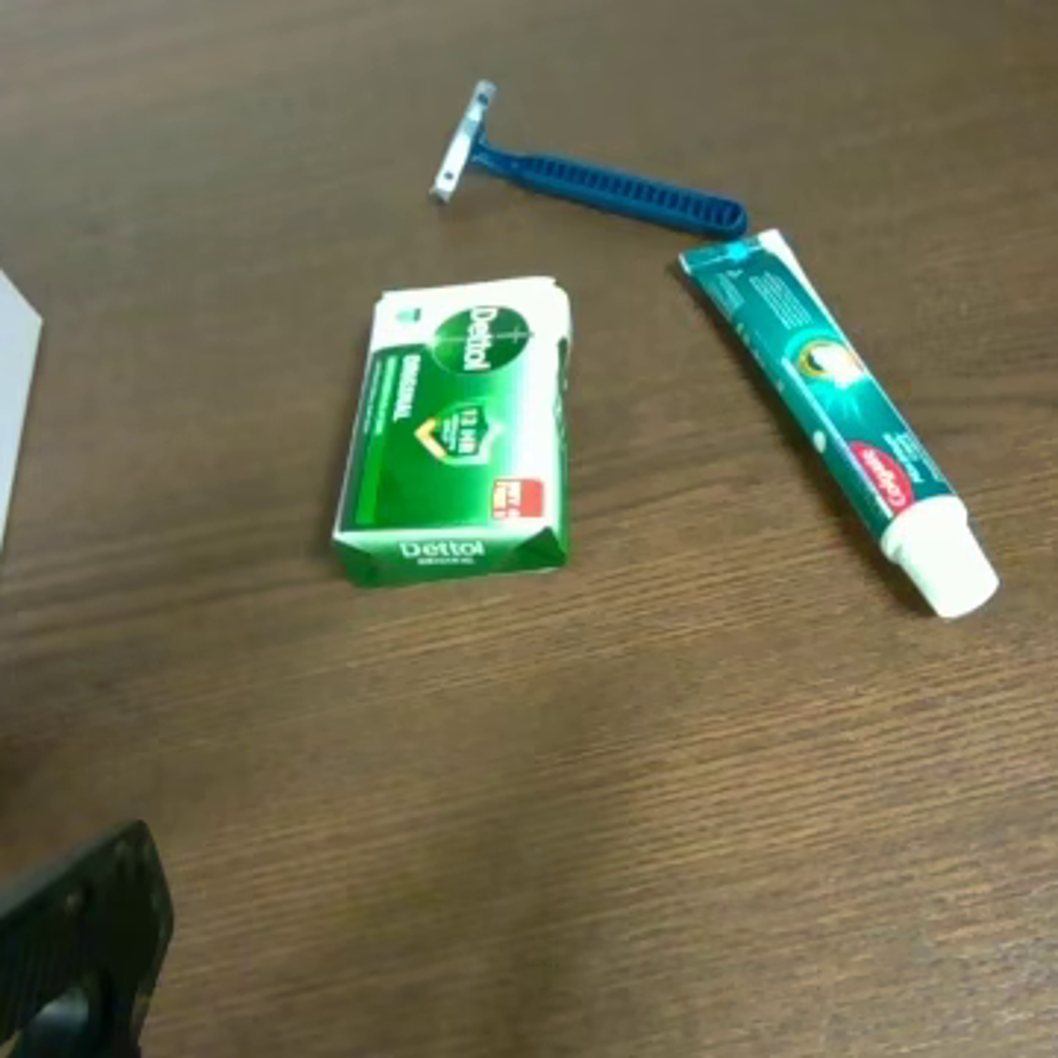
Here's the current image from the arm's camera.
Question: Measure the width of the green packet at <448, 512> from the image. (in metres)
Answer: Around 0.056m.

